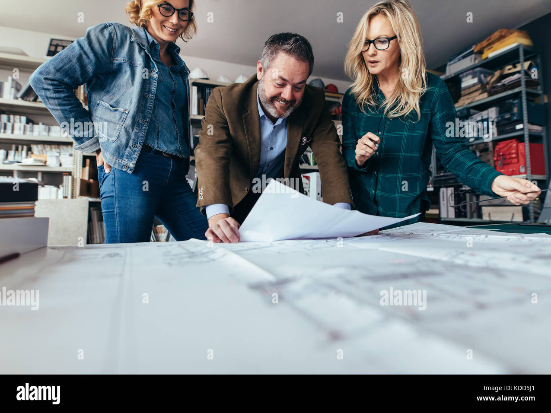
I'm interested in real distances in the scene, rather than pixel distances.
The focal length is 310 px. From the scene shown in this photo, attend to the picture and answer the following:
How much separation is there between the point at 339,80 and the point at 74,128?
4327 millimetres

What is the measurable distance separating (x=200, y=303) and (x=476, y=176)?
37.1 inches

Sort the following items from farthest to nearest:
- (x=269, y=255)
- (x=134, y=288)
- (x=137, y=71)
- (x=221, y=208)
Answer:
(x=137, y=71), (x=221, y=208), (x=269, y=255), (x=134, y=288)

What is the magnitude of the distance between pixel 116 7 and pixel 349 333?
3.67 meters

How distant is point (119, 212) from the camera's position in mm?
969

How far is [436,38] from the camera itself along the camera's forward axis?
352 centimetres

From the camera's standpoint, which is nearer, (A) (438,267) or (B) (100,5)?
(A) (438,267)

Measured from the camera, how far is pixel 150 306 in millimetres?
273

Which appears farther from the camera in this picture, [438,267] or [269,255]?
[269,255]

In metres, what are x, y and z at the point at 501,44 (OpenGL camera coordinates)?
(2.19, 1.56, -3.04)

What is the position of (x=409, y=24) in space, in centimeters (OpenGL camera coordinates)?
(45, 61, -106)

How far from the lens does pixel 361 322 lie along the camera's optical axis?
24 cm

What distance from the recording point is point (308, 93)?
1111 millimetres

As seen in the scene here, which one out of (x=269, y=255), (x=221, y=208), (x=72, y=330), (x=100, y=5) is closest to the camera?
(x=72, y=330)

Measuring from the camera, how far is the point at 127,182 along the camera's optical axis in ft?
3.21

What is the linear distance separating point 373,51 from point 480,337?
43.3 inches

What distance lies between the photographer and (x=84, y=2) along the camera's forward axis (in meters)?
2.81

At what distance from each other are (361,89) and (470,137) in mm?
2951

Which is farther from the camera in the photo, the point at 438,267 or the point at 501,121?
the point at 501,121

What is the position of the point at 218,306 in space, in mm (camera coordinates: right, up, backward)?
(-51, -88, -277)

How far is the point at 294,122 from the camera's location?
1.07 m

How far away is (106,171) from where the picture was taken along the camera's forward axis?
997 millimetres

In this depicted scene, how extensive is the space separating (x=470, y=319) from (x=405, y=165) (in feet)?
3.02
